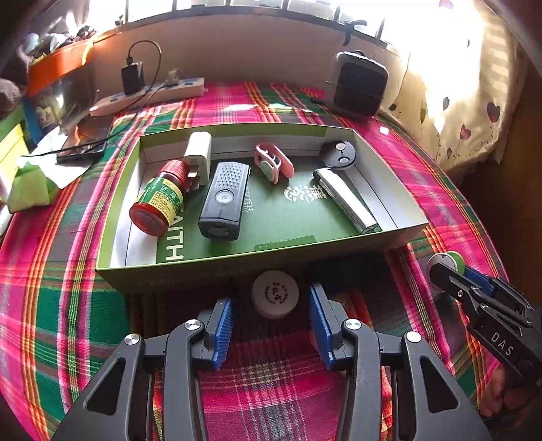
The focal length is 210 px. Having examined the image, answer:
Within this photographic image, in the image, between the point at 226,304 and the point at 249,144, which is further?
the point at 249,144

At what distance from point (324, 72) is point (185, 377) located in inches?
25.05

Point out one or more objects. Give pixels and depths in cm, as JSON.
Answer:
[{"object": "white round tin", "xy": [275, 293], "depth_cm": 11.1}, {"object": "green box", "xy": [236, 267], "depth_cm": 11.1}]

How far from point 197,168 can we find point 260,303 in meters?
0.114

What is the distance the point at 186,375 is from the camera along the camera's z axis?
51 mm

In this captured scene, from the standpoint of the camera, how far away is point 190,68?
15.00 inches

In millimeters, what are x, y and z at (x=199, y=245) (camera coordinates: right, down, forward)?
(-49, 10, 140)

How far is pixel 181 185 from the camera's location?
14.1cm

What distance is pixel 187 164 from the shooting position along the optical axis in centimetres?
15.3

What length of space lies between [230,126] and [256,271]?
146mm

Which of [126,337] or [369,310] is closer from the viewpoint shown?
[126,337]

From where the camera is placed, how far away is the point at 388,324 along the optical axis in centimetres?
12.4

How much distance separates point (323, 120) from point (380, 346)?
0.341 meters

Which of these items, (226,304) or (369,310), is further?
(369,310)

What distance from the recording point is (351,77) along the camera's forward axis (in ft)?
0.934

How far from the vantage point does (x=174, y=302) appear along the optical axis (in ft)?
0.382

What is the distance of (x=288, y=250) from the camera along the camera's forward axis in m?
0.110

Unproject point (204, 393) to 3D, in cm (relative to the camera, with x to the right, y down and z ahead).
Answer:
(-3.7, 9.1, 8.7)
